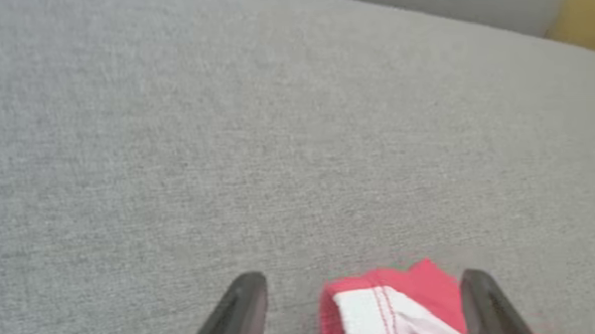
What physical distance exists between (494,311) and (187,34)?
7.98 inches

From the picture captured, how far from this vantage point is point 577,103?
38.8cm

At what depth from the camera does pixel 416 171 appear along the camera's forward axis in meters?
0.260

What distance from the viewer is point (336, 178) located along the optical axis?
0.774 feet

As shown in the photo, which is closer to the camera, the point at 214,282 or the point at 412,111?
the point at 214,282

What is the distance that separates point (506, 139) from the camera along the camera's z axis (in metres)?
0.313

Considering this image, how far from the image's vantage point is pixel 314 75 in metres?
0.266

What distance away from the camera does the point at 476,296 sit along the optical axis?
89 millimetres

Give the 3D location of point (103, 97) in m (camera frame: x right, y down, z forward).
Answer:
(-0.075, -0.026, 0.210)

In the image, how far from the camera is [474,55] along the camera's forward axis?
35.1 centimetres

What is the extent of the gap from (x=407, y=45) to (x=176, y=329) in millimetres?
226

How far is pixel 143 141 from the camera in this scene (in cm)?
20.6

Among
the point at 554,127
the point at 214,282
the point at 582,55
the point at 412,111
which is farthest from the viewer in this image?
the point at 582,55

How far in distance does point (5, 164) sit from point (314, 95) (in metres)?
0.137

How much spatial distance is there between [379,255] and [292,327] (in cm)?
5.7

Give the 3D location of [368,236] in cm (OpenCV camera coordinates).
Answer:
(3.3, 3.3, 22.7)

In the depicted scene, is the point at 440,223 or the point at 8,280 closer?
the point at 8,280

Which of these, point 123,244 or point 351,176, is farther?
point 351,176

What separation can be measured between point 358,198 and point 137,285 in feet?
0.350

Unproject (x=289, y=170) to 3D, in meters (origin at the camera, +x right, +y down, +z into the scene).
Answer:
(-0.003, 0.002, 0.227)

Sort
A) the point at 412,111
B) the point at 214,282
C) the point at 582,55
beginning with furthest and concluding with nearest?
the point at 582,55
the point at 412,111
the point at 214,282

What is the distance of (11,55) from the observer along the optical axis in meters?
0.204

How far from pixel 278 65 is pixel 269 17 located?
3.4cm
